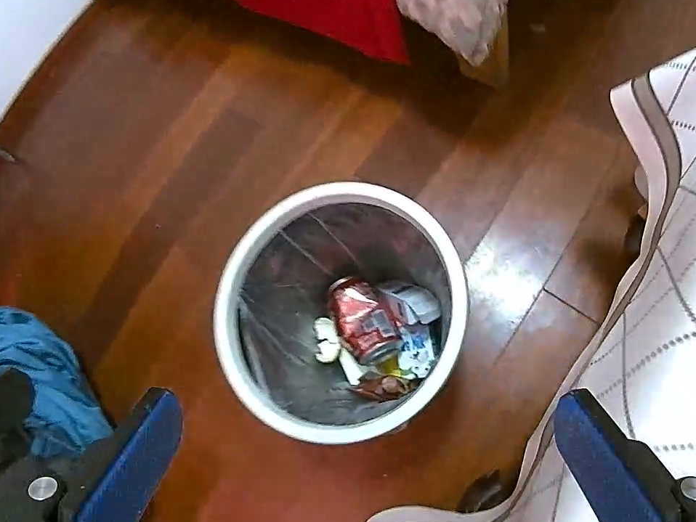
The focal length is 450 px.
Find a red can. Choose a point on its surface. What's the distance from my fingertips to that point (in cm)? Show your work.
Where the fingertips would meet: at (369, 385), depth ≈ 12.9 cm
Red can: at (360, 313), depth ≈ 55.7 cm
Ahead = object depth - fingertip depth = 55.7 - 12.9 = 42.8 cm
Right of the fingertips ≈ -0.8 cm
Down from the fingertips ≈ 2.8 cm
Total distance = √(ahead² + right² + down²) = √(42.8² + (-0.8)² + 2.8²) = 42.9 cm
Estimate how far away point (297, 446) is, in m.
0.645
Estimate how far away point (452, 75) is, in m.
0.770
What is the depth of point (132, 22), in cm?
115.4
